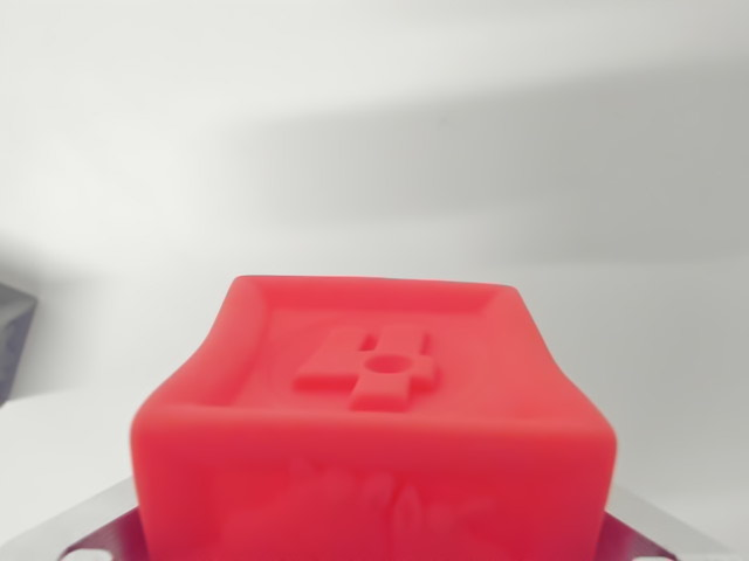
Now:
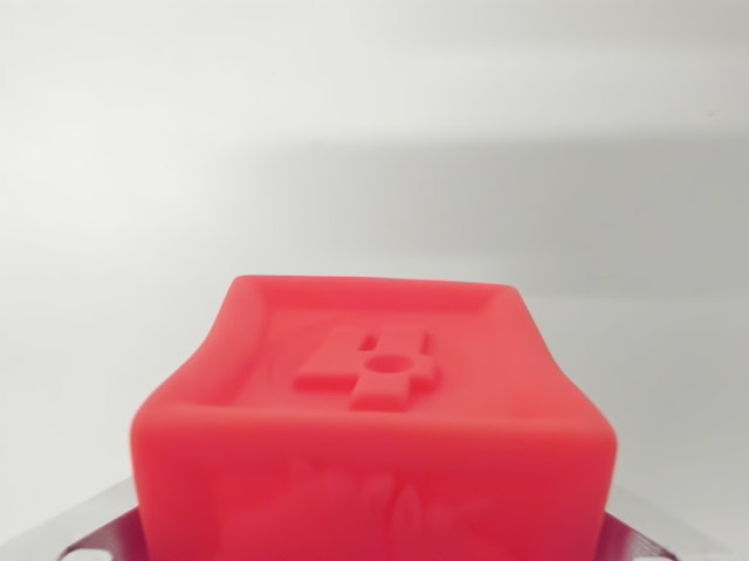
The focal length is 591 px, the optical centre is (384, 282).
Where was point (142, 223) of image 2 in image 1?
[278, 216]
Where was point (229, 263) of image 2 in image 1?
[363, 245]
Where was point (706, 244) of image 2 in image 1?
out of view
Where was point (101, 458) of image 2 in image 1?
hidden
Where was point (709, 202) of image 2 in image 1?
out of view
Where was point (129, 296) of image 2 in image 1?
hidden
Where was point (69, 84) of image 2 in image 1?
[201, 88]
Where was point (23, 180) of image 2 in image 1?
[163, 187]
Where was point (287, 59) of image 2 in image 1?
[409, 37]
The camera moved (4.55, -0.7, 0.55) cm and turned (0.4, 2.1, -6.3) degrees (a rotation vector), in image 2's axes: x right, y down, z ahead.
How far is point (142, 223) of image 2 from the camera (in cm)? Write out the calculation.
In image 1: (278, 216)
Lens distortion: small
Corrected for the turn = (278, 216) rotated by (-0.4, -2.1, 6.3) degrees = (263, 207)
Disparity in x = 263 - 142 = 121 px
Pixels from centre = 263 - 384 = -121 px
Depth = (focal length * move right - pixels from centre * move ahead) / disparity = (591 * 4.55 - (-121) * 0.55) / 121 = (2689.05 - (-66.55)) / 121 = 2755.6 / 121 = 22.8 cm
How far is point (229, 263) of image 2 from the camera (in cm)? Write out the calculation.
In image 1: (363, 245)
Lens distortion: small
Corrected for the turn = (363, 245) rotated by (-0.4, -2.1, 6.3) degrees = (345, 246)
Disparity in x = 345 - 229 = 116 px
Pixels from centre = 345 - 384 = -39 px
Depth = (focal length * move right - pixels from centre * move ahead) / disparity = (591 * 4.55 - (-39) * 0.55) / 116 = (2689.05 - (-21.45)) / 116 = 2710.5 / 116 = 23.4 cm
